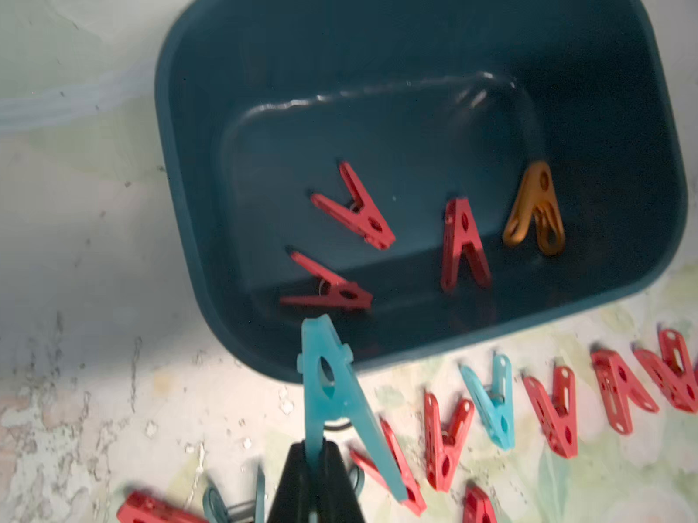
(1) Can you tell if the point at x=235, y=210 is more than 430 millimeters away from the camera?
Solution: no
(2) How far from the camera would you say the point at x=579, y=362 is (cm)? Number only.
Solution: 23.2
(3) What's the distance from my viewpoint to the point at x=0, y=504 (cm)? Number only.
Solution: 13.1
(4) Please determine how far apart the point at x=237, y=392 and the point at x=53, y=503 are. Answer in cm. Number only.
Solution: 11.5
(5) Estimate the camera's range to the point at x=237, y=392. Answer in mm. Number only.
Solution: 169
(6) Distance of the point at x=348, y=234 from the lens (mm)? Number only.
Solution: 191
